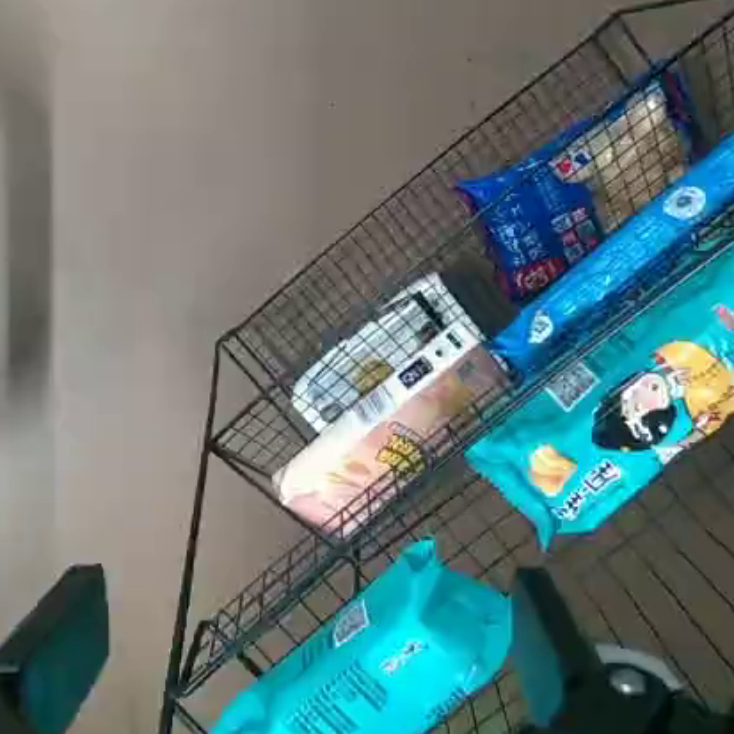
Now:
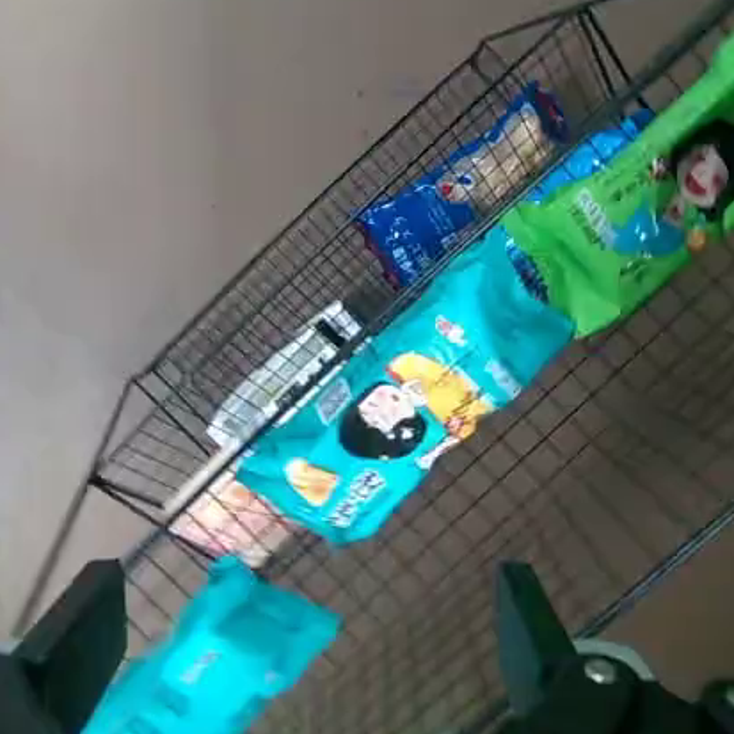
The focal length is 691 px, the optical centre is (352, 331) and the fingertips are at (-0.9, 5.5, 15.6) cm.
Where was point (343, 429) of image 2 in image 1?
[597, 417]
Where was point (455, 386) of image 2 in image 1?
[721, 379]
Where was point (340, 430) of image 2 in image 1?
[594, 418]
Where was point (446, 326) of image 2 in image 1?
[726, 314]
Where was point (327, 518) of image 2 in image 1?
[557, 509]
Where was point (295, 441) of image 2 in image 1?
[535, 426]
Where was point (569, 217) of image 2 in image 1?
out of view
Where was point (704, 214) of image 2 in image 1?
out of view
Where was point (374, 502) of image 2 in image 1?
[603, 494]
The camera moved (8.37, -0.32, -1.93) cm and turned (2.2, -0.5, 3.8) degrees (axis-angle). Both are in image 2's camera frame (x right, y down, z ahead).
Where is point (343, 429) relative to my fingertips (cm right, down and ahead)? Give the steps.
In image 1: (597, 417)
Lens distortion: small
Corrected for the turn = (597, 417) rotated by (-2.2, 0.5, -3.8) degrees = (611, 428)
Disparity in x = 611 - 343 = 268 px
Pixels from centre = 611 - 352 = 259 px
Depth = (focal length · move right - pixels from centre · move ahead) / disparity = (691 · 8.37 - 259 · (-1.93)) / 268 = (5783.67 - (-499.87)) / 268 = 6283.54 / 268 = 23.4 cm
Right of the camera = (x - centre x) · depth / focal length = (343 - 352) · 23.4 / 691 = -0.3 cm
Down from the camera = (y - centre y) · depth / focal length = (429 - 331) · 23.4 / 691 = 3.3 cm
Offset = (right, down, depth) - fingertips = (-0.3, 3.3, 23.4) - (-0.9, 5.5, 15.6) = (0.6, -2.2, 7.8) cm
Between the fingers? no
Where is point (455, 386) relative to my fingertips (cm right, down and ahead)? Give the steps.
In image 1: (721, 379)
Lens distortion: small
Corrected for the turn = (721, 379) rotated by (-2.2, 0.5, -3.8) degrees = (733, 381)
Disparity in x = 733 - 455 = 278 px
Pixels from centre = 733 - 352 = 381 px
Depth = (focal length · move right - pixels from centre · move ahead) / disparity = (691 · 8.37 - 381 · (-1.93)) / 278 = (5783.67 - (-735.33)) / 278 = 6519 / 278 = 23.4 cm
Right of the camera = (x - centre x) · depth / focal length = (455 - 352) · 23.4 / 691 = 3.5 cm
Down from the camera = (y - centre y) · depth / focal length = (386 - 331) · 23.4 / 691 = 1.9 cm
Offset = (right, down, depth) - fingertips = (3.5, 1.9, 23.4) - (-0.9, 5.5, 15.6) = (4.4, -3.6, 7.8) cm
Between the fingers? no
